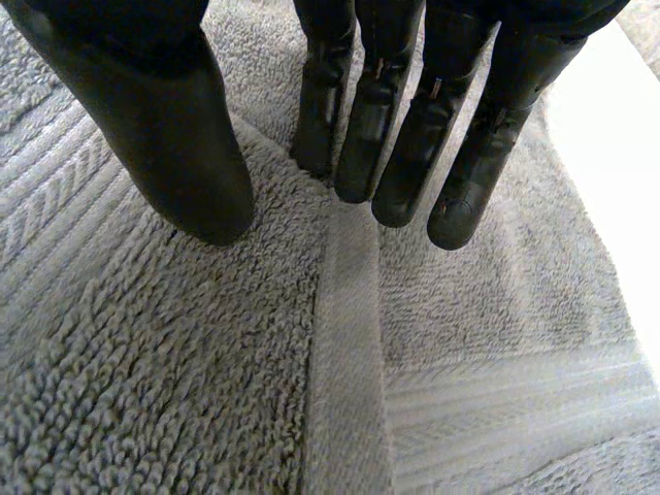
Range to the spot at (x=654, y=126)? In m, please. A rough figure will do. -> 0.43 m
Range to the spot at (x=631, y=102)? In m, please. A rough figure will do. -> 0.44 m
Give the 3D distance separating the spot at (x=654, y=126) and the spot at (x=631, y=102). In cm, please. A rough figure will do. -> 3 cm
